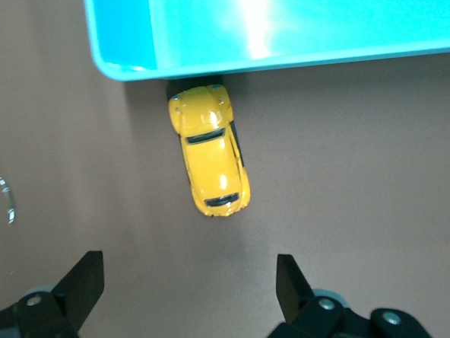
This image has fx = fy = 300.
What distance is the yellow beetle car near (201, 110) from the camera at? Round it. Spell it out.
Twenty-two centimetres.

